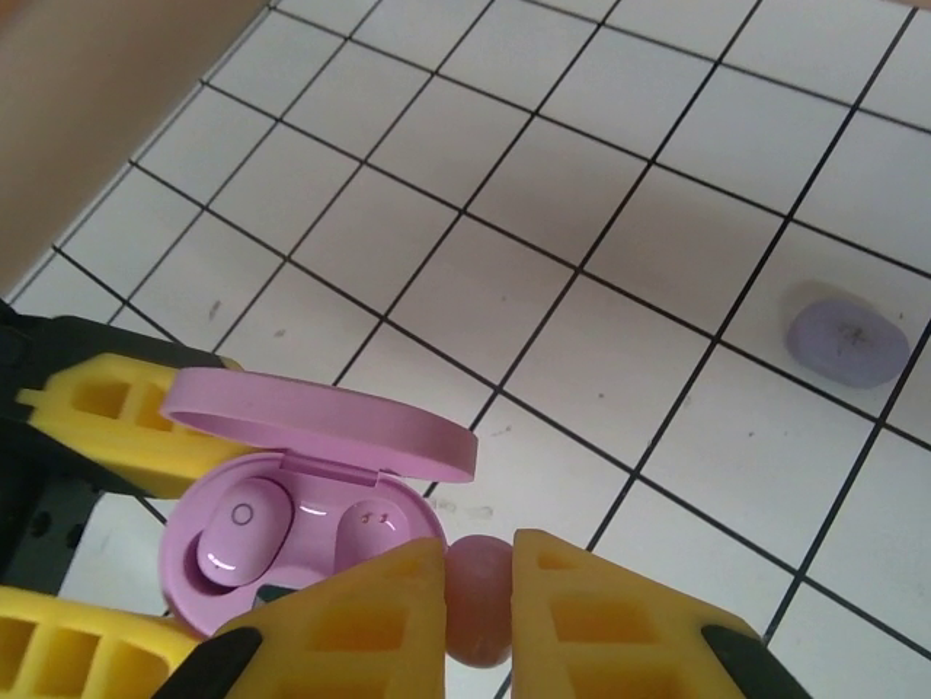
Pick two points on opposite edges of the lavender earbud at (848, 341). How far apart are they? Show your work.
Actual size ≈ 4.7 cm
Opposite edges: (831, 380), (865, 306)
Size in the image = sqrt((865 - 831)^2 + (380 - 306)^2) = 81 px
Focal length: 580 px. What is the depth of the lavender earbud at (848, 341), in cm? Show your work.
Distance = focal length * actual size / size in the image = 580 * 4.7 / 81 = 33.7 cm
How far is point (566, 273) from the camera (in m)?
0.40
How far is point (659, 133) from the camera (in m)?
0.42
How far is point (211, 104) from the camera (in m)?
0.52
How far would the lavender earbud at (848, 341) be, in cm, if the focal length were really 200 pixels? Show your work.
Distance = focal length * actual size / size in the image = 200 * 4.7 / 81 = 11.6 cm
